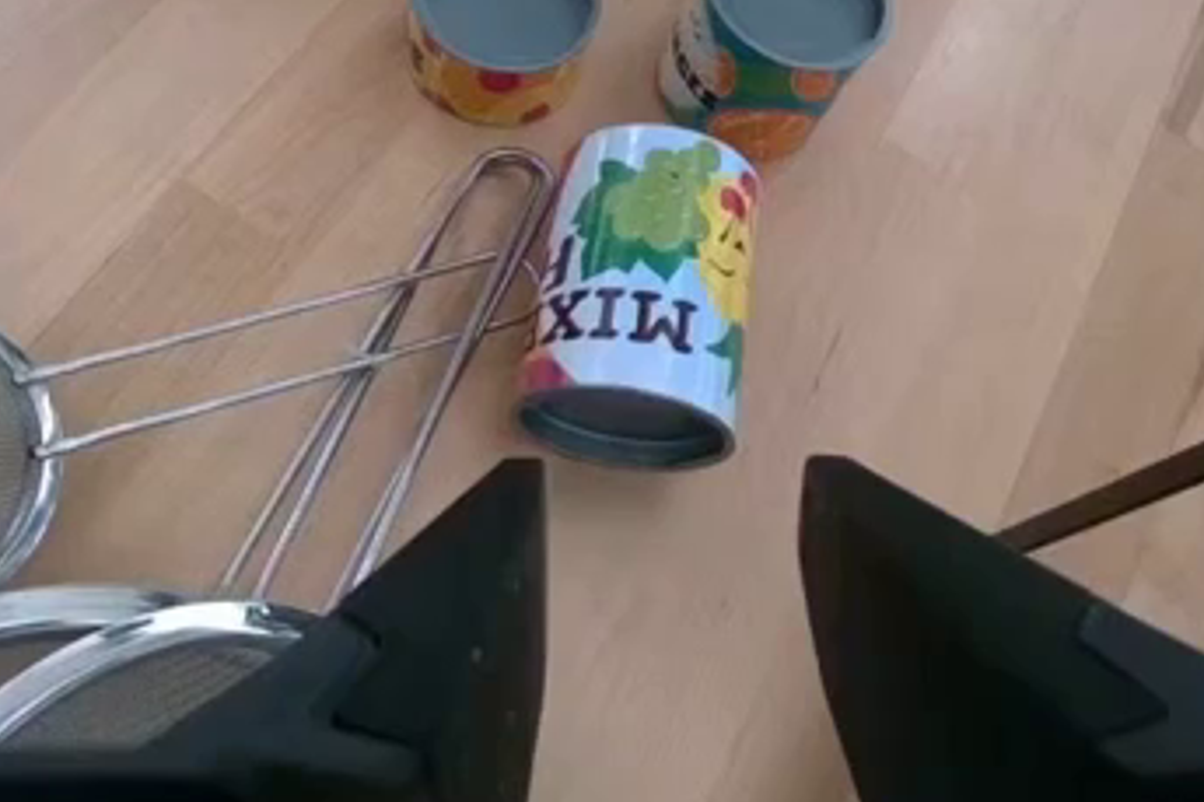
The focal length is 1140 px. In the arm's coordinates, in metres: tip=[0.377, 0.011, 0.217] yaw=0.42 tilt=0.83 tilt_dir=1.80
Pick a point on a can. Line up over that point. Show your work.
Can: at (631, 369)
Where the gripper would land: (446, 749)
Offset right in the image ≈ 0.037 m
Offset up in the image ≈ 0.090 m
Image right, in the arm's axes = (cos(yaw), sin(yaw)) = (cos(0.42), sin(0.42)) = (0.913, 0.408)
Image up, in the arm's axes = (-sin(yaw), cos(yaw)) = (-0.408, 0.913)
Move = offset right · image right + offset up · image up = 0.037 · (0.913, 0.408) + 0.090 · (-0.408, 0.913) = (-0.003, 0.097) m
Target = tip + move = (0.377, 0.011) + (-0.003, 0.097) = (0.374, 0.108) m
Length of the move = √((-0.003)² + 0.097²) = 0.097 m
Lined up before the move (within 0.02 m)? 0.097 ≥ 0.02, so no
